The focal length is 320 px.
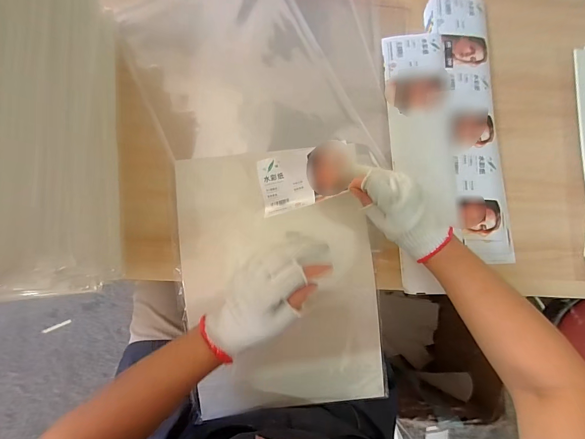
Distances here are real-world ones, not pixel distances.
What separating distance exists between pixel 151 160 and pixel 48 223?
0.17 metres

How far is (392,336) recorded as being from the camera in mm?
1186

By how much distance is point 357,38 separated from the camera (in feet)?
1.68

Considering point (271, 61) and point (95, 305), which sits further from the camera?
point (95, 305)

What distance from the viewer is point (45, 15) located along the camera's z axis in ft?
0.95

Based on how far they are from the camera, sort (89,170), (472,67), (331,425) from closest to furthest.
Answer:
(89,170) → (331,425) → (472,67)

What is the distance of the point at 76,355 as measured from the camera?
1164mm

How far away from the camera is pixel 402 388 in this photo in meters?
0.88

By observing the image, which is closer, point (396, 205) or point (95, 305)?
point (396, 205)

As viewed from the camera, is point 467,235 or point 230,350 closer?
point 230,350

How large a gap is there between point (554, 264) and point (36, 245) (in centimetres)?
64.8

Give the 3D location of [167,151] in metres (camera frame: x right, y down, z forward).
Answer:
(-0.176, -0.096, 0.449)

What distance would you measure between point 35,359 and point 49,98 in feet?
4.12

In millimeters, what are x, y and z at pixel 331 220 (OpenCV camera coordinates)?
(54, 1, 445)

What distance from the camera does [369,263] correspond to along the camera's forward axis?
0.45 metres

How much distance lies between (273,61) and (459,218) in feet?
1.22

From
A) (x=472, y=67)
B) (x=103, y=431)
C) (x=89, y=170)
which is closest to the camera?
(x=103, y=431)

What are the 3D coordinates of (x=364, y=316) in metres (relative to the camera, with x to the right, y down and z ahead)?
(0.102, 0.136, 0.450)

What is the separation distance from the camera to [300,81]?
51.1cm

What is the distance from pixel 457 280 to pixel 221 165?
513 mm

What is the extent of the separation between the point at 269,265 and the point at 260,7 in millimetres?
425

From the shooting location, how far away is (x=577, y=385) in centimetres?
28.4

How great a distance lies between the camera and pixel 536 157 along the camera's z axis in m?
0.51
